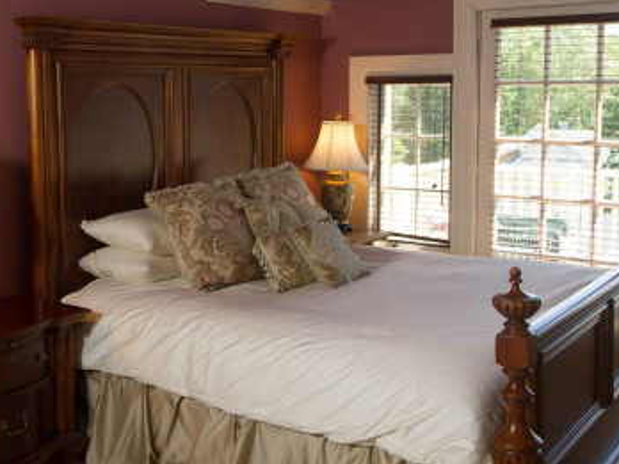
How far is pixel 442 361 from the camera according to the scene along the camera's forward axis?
2755 millimetres

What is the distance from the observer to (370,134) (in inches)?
219

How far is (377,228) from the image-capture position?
18.7 feet

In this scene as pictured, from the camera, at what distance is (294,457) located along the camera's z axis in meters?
2.99

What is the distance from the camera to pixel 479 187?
5.26m

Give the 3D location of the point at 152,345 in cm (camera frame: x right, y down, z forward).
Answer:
(-59, 42, 333)

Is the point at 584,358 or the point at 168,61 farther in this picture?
the point at 168,61

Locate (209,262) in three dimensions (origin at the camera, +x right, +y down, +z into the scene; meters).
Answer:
(-0.40, 0.12, 3.57)

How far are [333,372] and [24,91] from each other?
177 cm

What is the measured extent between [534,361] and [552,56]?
108 inches

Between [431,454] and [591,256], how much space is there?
2.72 metres

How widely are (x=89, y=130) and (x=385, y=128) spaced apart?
7.37ft

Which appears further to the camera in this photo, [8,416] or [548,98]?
[548,98]

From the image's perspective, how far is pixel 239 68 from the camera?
15.4ft

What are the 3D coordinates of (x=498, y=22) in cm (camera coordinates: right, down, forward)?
(102, -115, 502)

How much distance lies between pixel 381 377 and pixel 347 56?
318 cm

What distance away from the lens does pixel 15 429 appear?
3.18 meters

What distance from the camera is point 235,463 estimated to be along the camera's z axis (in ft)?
10.2

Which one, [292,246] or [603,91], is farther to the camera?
[603,91]

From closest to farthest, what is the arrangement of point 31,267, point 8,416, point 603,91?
1. point 8,416
2. point 31,267
3. point 603,91

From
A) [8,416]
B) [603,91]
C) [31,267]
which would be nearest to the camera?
[8,416]

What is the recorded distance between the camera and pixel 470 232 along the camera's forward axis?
17.5ft

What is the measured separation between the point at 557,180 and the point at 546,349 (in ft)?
8.07
